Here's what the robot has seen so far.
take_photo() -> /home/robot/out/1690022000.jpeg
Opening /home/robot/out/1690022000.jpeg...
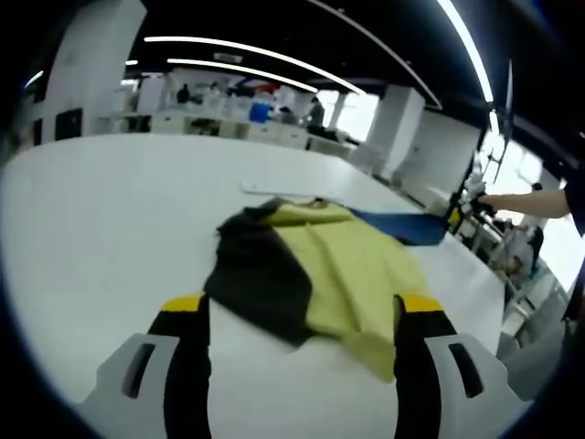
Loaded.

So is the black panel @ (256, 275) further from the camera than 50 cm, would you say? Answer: No.
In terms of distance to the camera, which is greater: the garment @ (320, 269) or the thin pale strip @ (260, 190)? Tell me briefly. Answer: That would be the thin pale strip.
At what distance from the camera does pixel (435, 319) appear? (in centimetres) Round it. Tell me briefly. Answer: That's 7 cm.
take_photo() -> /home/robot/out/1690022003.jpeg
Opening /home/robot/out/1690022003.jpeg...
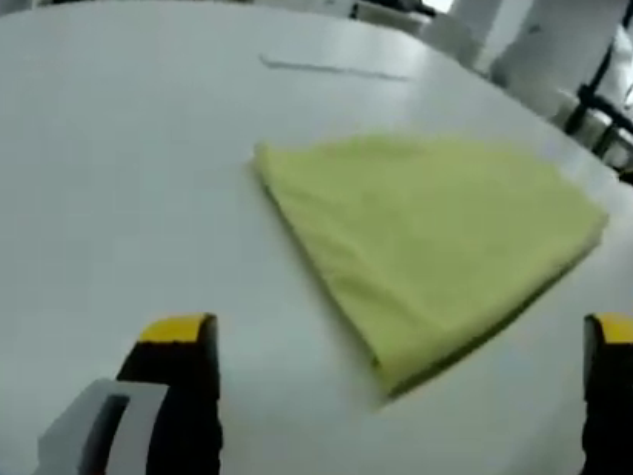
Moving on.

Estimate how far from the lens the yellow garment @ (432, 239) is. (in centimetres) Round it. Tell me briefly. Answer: The camera is 24 cm from the yellow garment @ (432, 239).
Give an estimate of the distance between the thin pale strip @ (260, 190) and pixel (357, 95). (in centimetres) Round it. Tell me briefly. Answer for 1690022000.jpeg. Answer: Roughly 555 cm.
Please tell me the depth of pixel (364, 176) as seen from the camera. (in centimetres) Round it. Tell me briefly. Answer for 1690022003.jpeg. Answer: I'd say 28 cm.
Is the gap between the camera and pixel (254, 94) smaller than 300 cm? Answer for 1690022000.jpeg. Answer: No.
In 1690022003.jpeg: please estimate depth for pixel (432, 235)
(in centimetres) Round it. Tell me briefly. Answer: 24 cm, roughly.
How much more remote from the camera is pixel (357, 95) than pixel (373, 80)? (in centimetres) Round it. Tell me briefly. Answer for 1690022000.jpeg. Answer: Close to 96 cm.
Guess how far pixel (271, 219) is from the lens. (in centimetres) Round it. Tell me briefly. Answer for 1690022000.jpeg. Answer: Pixel (271, 219) sits about 31 cm away.
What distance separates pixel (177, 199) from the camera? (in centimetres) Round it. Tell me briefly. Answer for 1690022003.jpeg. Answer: Looks like 22 cm.
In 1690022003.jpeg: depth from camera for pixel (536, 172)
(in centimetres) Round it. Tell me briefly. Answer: Around 37 cm.
